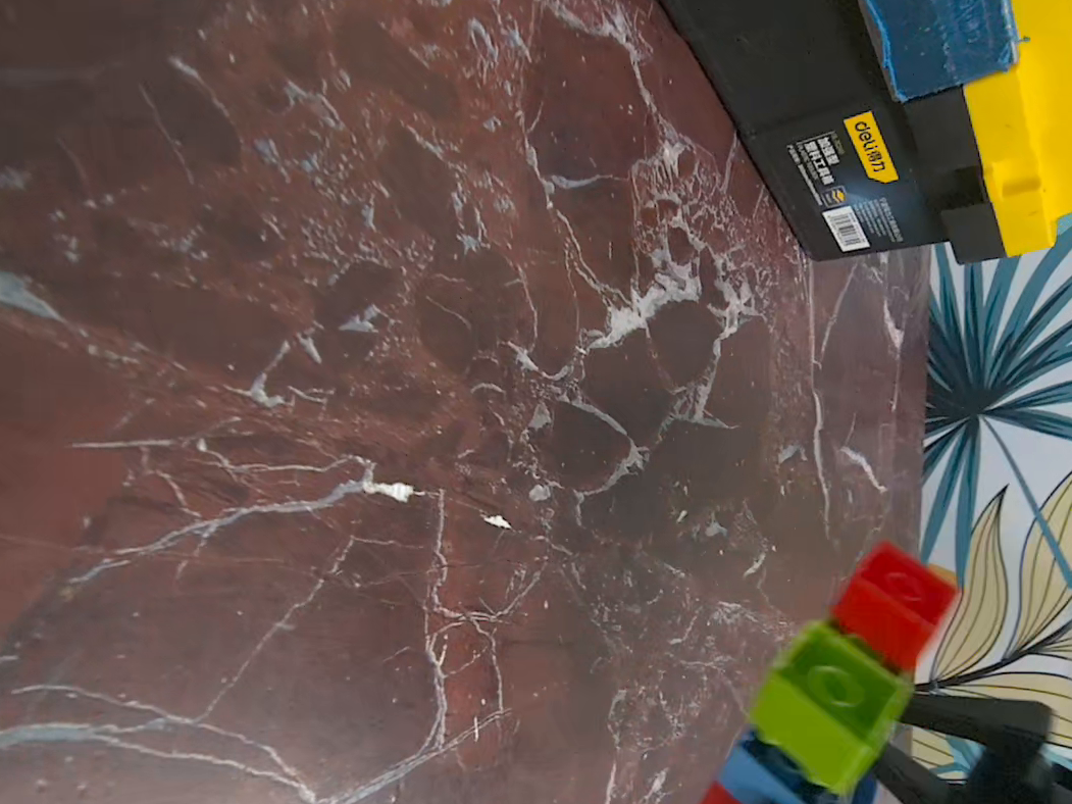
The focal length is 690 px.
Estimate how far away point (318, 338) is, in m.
0.229
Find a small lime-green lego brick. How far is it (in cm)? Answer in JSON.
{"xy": [833, 697], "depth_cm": 20.3}
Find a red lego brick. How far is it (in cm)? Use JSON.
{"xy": [895, 603], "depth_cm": 23.9}
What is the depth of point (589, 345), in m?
0.333
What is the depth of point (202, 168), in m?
0.201
